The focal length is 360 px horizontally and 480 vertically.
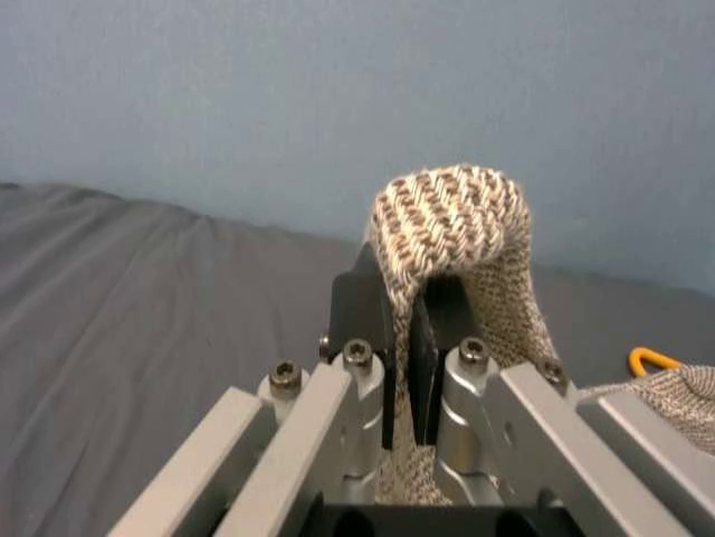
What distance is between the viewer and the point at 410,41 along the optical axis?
1.584 ft

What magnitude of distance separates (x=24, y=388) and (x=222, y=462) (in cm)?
37.4

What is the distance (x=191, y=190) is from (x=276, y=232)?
152mm

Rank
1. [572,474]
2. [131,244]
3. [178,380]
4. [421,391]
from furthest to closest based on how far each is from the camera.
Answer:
[131,244]
[178,380]
[421,391]
[572,474]

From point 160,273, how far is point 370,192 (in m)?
0.312

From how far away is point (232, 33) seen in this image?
19.01 inches

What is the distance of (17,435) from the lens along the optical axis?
29.0 centimetres

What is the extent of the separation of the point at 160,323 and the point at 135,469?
0.136 meters

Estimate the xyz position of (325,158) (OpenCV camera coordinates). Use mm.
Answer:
(-45, -130, 558)

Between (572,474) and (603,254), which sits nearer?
(572,474)

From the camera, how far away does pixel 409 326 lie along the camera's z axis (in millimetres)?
116

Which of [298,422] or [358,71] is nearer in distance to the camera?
[298,422]

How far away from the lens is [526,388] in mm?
76

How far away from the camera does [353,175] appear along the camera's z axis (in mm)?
568

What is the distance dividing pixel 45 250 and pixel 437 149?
533 millimetres

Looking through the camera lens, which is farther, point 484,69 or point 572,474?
point 484,69

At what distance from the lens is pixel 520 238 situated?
128mm

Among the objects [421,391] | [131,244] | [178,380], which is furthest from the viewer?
[131,244]

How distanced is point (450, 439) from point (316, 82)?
48.0 centimetres

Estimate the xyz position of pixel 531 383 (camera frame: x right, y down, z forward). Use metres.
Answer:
(0.038, 0.018, 0.077)

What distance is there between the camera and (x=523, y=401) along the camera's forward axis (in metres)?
0.073

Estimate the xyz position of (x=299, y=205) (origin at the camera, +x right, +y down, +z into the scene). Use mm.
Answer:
(-90, -80, 595)

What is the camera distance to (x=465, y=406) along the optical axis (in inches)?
3.56
